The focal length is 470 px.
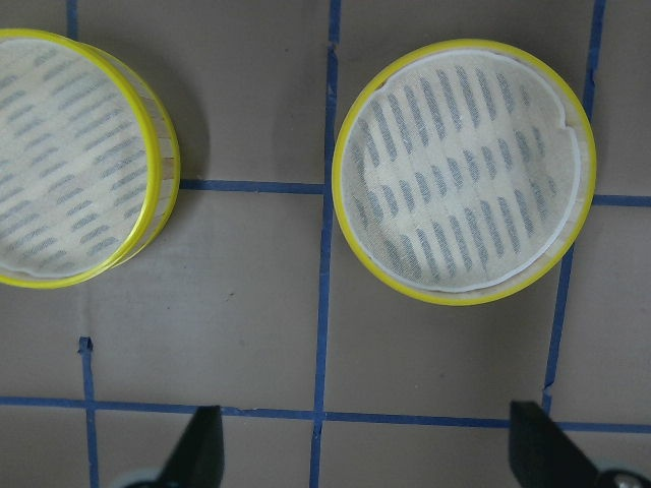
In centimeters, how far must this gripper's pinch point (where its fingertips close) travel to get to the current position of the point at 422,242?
30.1

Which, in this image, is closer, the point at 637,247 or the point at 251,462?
the point at 637,247

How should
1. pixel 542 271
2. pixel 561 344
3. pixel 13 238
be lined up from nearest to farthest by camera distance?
pixel 542 271, pixel 13 238, pixel 561 344

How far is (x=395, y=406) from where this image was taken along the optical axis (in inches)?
19.67

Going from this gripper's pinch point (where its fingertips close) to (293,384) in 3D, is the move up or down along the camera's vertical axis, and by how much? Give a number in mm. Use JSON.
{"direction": "down", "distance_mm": 91}

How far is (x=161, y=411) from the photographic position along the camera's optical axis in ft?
1.665

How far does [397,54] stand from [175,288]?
314 mm

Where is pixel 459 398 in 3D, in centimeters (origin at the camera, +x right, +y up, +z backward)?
(13.8, -16.2, -49.6)

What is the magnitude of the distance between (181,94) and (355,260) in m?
0.231

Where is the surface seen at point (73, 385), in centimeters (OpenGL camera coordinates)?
(-27.2, -15.2, -50.5)

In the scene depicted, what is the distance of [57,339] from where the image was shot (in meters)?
0.496

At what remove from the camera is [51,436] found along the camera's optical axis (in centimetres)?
51.8

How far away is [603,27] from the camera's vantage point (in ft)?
1.399

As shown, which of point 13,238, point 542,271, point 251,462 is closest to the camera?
point 542,271

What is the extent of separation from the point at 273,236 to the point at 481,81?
239 mm

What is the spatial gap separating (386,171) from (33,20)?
0.357m

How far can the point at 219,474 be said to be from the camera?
0.141m

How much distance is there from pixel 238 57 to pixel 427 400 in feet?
1.281

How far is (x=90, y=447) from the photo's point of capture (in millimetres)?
518

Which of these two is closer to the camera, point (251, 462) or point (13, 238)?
point (13, 238)

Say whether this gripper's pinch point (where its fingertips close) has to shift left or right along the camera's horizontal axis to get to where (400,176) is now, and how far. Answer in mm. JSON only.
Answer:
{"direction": "right", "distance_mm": 55}

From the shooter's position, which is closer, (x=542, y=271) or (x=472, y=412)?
(x=542, y=271)

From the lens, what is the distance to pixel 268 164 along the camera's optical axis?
1.499 ft

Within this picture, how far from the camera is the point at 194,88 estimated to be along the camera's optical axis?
17.51 inches

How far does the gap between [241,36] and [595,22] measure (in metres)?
0.322

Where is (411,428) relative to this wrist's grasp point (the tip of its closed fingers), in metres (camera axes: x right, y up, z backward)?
(0.077, -0.139, -0.343)

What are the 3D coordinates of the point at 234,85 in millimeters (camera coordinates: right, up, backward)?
(-87, 148, -444)
